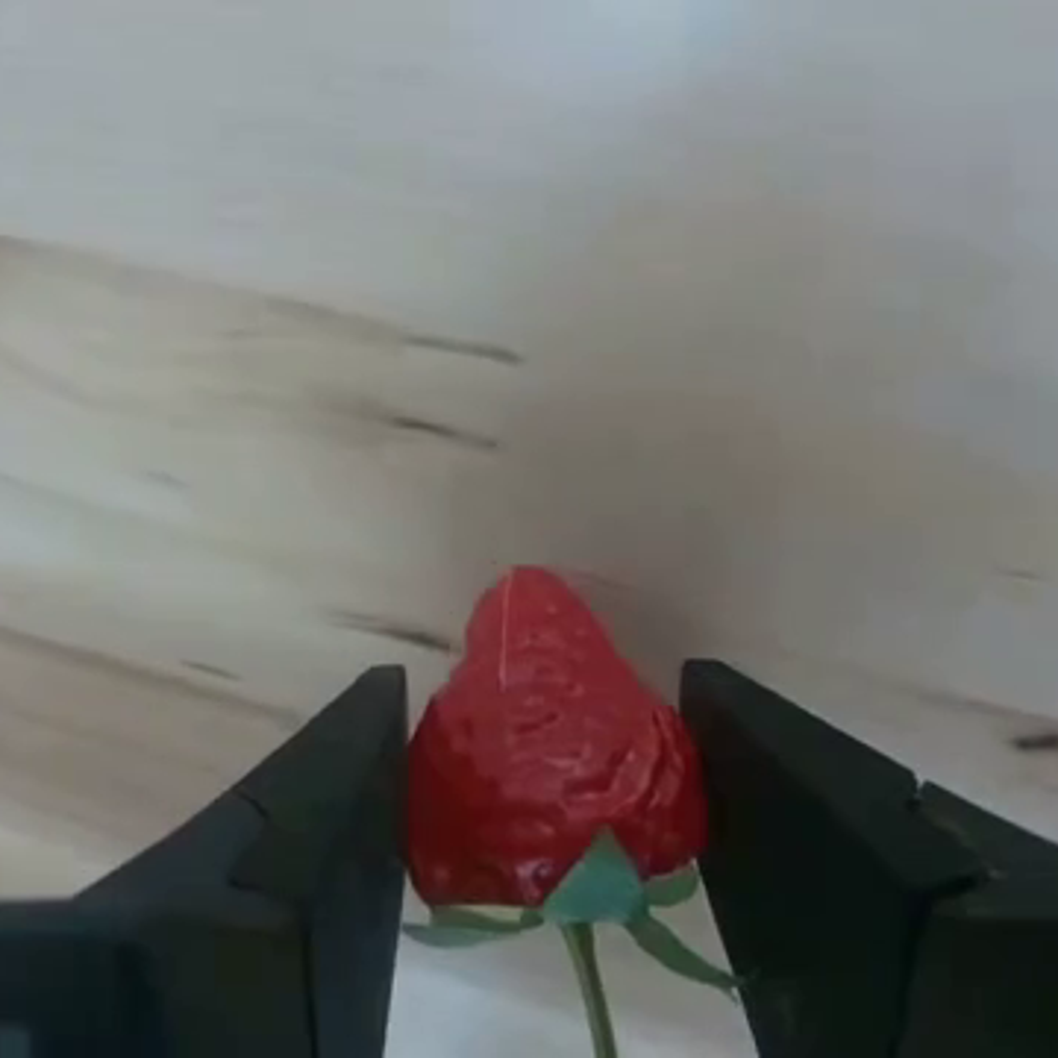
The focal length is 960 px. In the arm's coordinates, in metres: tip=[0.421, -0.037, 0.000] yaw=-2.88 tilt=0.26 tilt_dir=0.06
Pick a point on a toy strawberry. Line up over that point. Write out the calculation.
Toy strawberry: at (556, 780)
Spot straight below the gripper: (546, 697)
Offset right in the image ≈ 0.004 m
Offset up in the image ≈ 0.003 m
Image right, in the arm's axes = (cos(yaw), sin(yaw)) = (cos(-2.88), sin(-2.88)) = (-0.966, -0.259)
Image up, in the arm's axes = (-sin(yaw), cos(yaw)) = (0.259, -0.966)
Move = offset right × image right + offset up × image up = 0.004 × (-0.966, -0.259) + 0.003 × (0.259, -0.966) = (-0.003, -0.004) m
New position = tip + move = (0.421, -0.037) + (-0.003, -0.004) = (0.418, -0.041) m
Length of the move = √((-0.003)² + (-0.004)²) = 0.005 m
Lined up before moving (within 0.02 m)? 0.005 < 0.02, so yes
